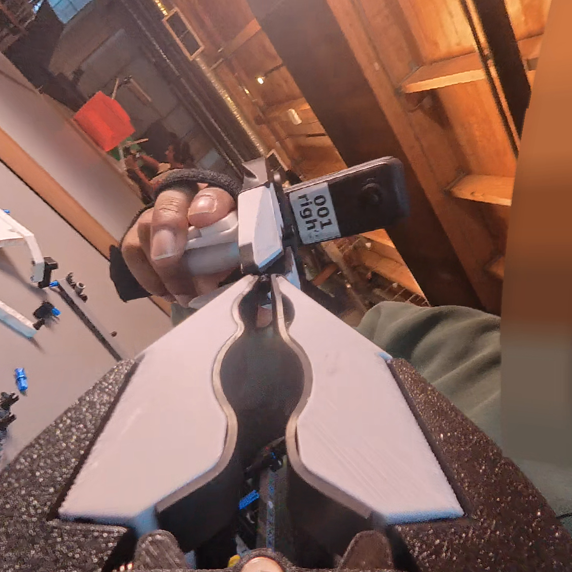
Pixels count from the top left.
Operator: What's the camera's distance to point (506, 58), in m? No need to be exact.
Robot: About 2.88m.
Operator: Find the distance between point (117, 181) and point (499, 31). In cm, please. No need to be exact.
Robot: That's roughly 267cm.
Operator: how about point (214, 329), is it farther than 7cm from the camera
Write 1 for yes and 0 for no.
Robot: 1
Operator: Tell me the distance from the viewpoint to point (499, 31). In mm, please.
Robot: Estimated at 2806mm.
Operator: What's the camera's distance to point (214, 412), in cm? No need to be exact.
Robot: That's 8cm.
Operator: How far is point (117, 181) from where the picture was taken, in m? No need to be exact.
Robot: It's about 1.42m away.
